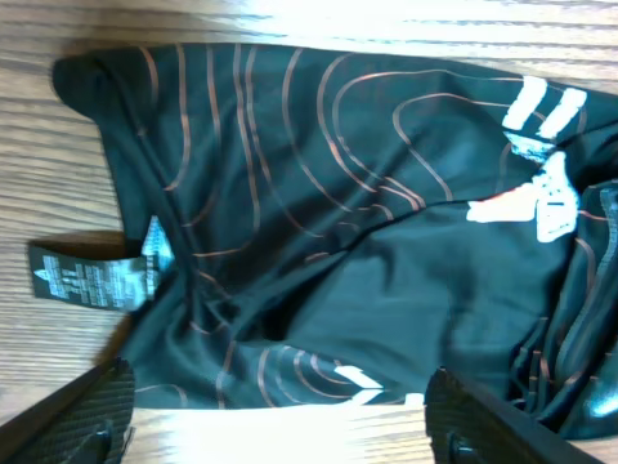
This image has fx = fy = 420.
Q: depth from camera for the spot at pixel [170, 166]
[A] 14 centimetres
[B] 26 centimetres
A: A
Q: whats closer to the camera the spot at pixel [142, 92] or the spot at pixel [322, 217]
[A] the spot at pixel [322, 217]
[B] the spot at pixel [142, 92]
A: B
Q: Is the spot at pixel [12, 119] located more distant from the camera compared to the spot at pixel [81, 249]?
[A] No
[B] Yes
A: A
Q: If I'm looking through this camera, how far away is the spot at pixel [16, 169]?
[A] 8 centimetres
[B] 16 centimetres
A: B
